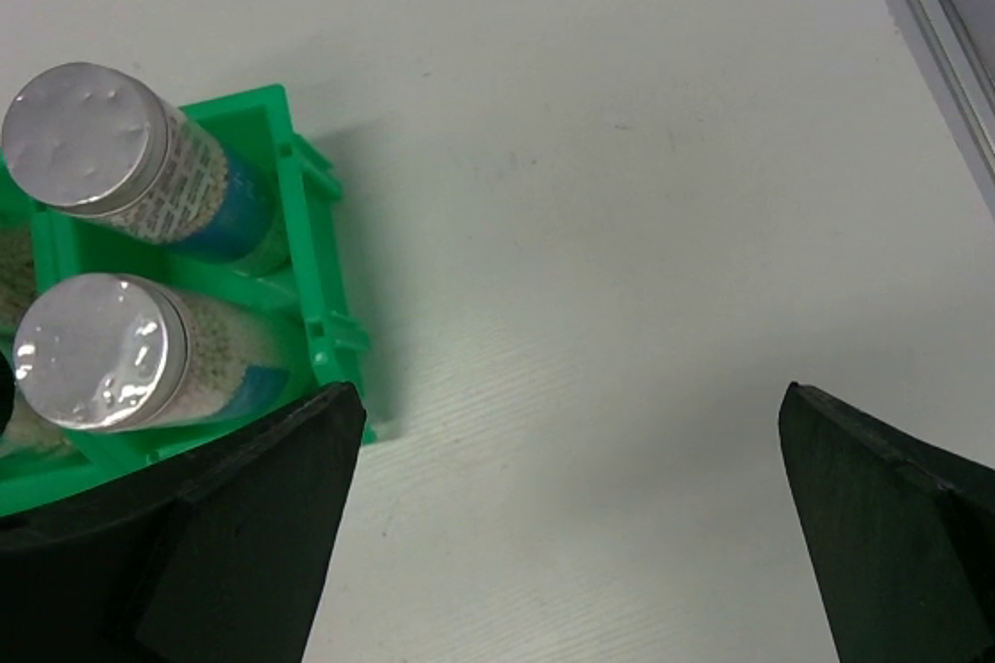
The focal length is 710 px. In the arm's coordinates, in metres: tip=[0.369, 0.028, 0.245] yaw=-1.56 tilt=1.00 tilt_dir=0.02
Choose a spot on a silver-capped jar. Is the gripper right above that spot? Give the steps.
Silver-capped jar: pixel (97, 147)
Spot straight below the gripper: (578, 401)
Gap right in the image ≈ -0.177 m
Gap up in the image ≈ 0.093 m
Image right, in the arm's axes = (cos(yaw), sin(yaw)) = (cos(-1.56), sin(-1.56)) = (0.011, -1.000)
Image up, in the arm's axes = (-sin(yaw), cos(yaw)) = (1.000, 0.011)
Move = gap right × image right + gap up × image up = -0.177 × (0.011, -1.000) + 0.093 × (1.000, 0.011) = (0.091, 0.178) m
Goal = tip + move = (0.369, 0.028) + (0.091, 0.178) = (0.460, 0.206) m
Length of the move = √(0.091² + 0.178²) = 0.200 m
Lined up (within 0.02 m)? 0.200 ≥ 0.02, so no
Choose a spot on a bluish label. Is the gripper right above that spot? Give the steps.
Bluish label: pixel (236, 231)
Spot straight below the gripper: (578, 401)
Gap right in the image ≈ -0.164 m
Gap up in the image ≈ 0.081 m
Image right, in the arm's axes = (cos(yaw), sin(yaw)) = (cos(-1.56), sin(-1.56)) = (0.011, -1.000)
Image up, in the arm's axes = (-sin(yaw), cos(yaw)) = (1.000, 0.011)
Move = gap right × image right + gap up × image up = -0.164 × (0.011, -1.000) + 0.081 × (1.000, 0.011) = (0.079, 0.165) m
Goal = tip + move = (0.369, 0.028) + (0.079, 0.165) = (0.448, 0.193) m
Length of the move = √(0.079² + 0.165²) = 0.183 m
Lined up (within 0.02 m)? 0.183 ≥ 0.02, so no
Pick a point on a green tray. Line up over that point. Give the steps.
Green tray: pixel (304, 293)
Spot straight below the gripper: (578, 401)
Gap right in the image ≈ -0.126 m
Gap up in the image ≈ 0.049 m
Image right, in the arm's axes = (cos(yaw), sin(yaw)) = (cos(-1.56), sin(-1.56)) = (0.011, -1.000)
Image up, in the arm's axes = (-sin(yaw), cos(yaw)) = (1.000, 0.011)
Move = gap right × image right + gap up × image up = -0.126 × (0.011, -1.000) + 0.049 × (1.000, 0.011) = (0.048, 0.127) m
Goal = tip + move = (0.369, 0.028) + (0.048, 0.127) = (0.417, 0.155) m
Length of the move = √(0.048² + 0.127²) = 0.136 m
Lined up to begin with (within 0.02 m)? 0.136 ≥ 0.02, so no
